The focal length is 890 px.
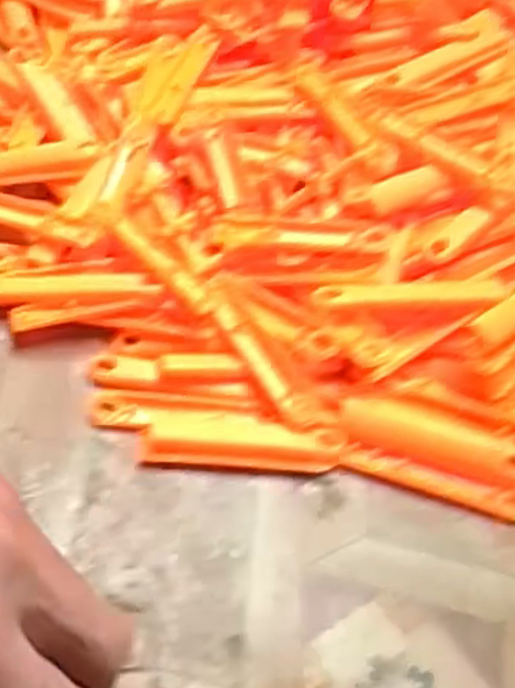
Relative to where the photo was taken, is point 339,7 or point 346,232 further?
point 339,7

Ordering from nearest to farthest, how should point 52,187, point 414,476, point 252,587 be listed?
point 252,587
point 414,476
point 52,187

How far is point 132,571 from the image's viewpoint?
1.033 ft

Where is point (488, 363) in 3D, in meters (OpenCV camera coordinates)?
(0.091, 0.008, 0.368)

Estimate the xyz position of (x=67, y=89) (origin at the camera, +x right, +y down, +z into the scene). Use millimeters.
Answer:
(-94, -126, 434)

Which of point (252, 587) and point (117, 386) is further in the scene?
point (117, 386)

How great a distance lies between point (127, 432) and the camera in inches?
13.62

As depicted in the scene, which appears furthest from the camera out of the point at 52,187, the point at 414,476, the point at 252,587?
the point at 52,187

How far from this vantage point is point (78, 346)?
14.45 inches

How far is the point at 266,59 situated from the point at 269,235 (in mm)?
114

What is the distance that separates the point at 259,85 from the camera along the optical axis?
1.435 ft

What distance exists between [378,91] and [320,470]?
183 mm

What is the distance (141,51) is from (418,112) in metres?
0.142

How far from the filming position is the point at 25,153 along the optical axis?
0.408 metres

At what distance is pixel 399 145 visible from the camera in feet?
1.323

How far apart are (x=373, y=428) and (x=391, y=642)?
8.3 centimetres

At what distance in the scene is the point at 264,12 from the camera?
0.459m

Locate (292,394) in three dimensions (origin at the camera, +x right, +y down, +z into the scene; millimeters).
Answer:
(13, 20, 358)

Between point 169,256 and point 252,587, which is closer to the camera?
point 252,587

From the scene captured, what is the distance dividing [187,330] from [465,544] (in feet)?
0.447

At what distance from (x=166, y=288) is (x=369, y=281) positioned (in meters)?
0.085

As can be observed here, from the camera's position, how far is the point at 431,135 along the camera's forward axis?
41.1 cm

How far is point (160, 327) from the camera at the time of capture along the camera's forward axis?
369 millimetres
